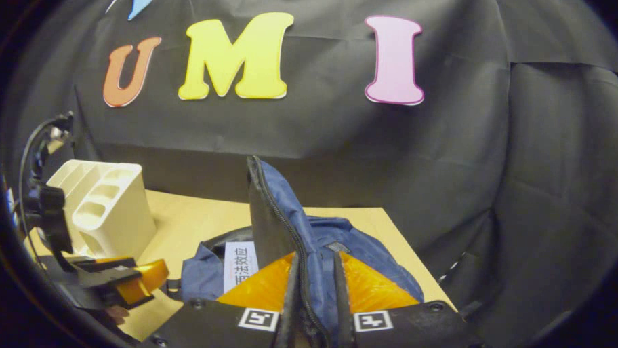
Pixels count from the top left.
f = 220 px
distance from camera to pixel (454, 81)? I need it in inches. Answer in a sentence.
The estimated depth of pixel (454, 81) from the camera is 19.7 in.
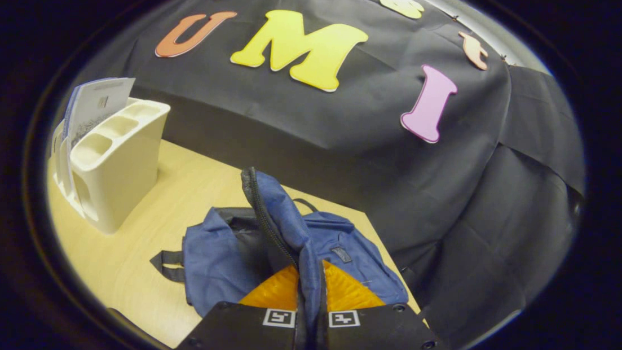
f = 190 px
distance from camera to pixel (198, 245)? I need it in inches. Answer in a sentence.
The estimated depth of pixel (198, 245) from the camera is 8.6 in.
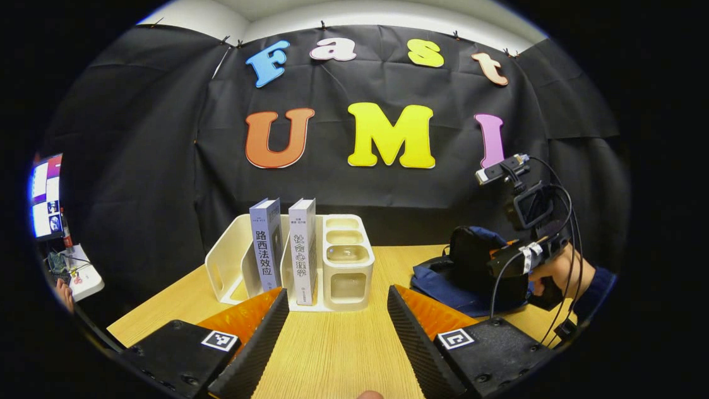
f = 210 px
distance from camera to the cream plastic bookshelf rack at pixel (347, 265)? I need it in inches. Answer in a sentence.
The estimated depth of the cream plastic bookshelf rack at pixel (347, 265) from the camera is 12.7 in.
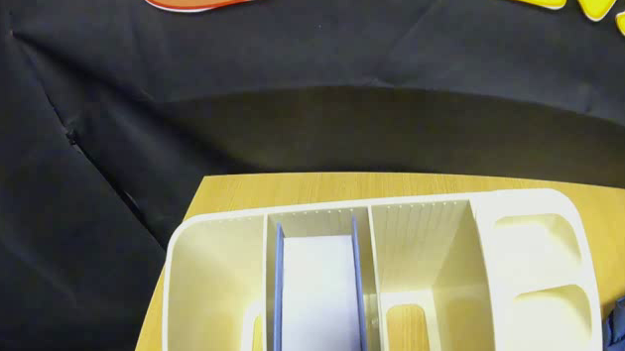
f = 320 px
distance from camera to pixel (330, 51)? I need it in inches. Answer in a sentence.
The estimated depth of pixel (330, 51) from the camera is 14.7 in.
